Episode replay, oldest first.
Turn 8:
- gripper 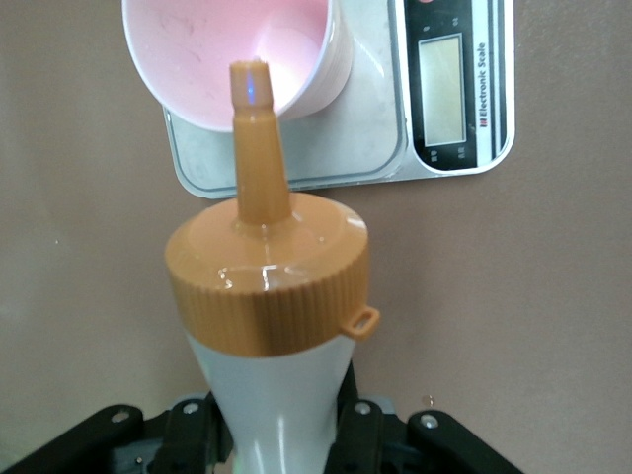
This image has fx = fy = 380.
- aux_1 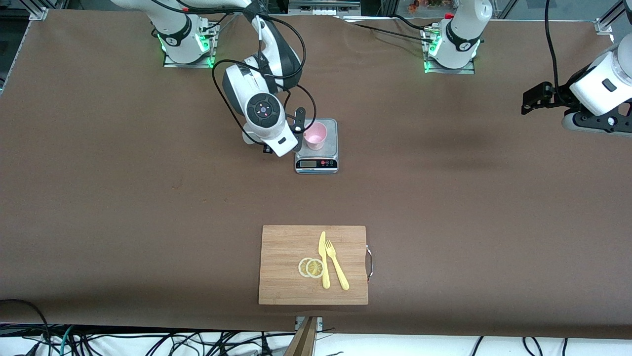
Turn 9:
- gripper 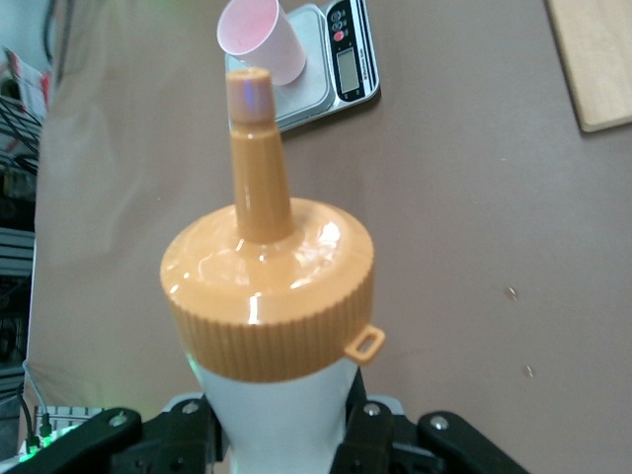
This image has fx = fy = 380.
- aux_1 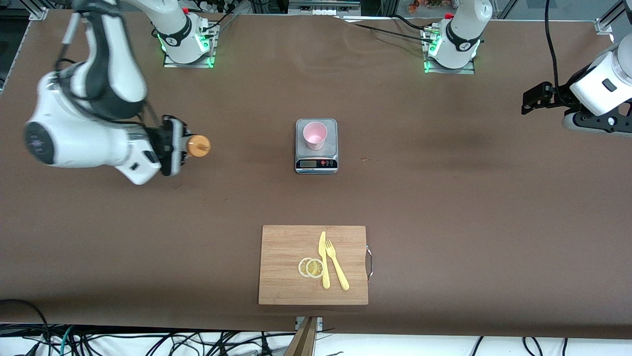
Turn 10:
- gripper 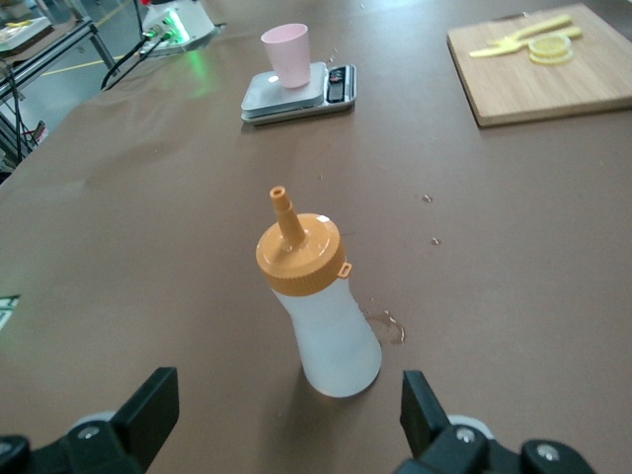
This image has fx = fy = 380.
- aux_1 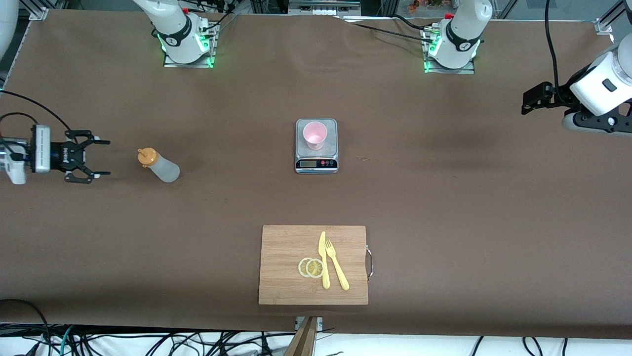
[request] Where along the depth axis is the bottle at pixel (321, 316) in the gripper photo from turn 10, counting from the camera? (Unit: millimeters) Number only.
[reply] 243
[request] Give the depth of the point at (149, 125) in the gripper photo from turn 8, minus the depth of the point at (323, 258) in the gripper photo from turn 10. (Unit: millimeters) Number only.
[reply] 69
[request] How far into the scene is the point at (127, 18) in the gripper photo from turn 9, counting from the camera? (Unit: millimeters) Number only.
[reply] 701
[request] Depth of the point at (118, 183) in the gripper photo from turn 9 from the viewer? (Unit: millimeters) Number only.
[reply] 638
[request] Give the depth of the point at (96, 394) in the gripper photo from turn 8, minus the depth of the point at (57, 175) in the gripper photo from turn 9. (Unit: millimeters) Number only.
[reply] -339
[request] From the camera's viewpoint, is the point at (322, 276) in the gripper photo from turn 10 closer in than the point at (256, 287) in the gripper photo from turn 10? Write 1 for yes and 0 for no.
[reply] 1
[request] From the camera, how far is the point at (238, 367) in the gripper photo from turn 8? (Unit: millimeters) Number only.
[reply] 89
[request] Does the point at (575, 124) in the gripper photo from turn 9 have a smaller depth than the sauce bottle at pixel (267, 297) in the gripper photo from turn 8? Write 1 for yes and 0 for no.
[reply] 0
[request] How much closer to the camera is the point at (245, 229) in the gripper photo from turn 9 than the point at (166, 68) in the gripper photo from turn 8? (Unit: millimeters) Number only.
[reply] 55
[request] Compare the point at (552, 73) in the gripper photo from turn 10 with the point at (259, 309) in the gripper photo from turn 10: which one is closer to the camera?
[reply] point at (259, 309) in the gripper photo from turn 10
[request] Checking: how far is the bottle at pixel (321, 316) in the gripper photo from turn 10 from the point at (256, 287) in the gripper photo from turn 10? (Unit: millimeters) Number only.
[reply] 195
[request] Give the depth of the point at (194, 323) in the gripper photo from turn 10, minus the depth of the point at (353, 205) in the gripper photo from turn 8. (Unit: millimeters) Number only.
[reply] 154
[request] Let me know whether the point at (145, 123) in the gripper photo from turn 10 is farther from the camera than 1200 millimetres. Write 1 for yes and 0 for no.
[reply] 0
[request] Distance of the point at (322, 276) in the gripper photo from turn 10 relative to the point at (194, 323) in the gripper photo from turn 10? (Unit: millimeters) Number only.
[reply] 242
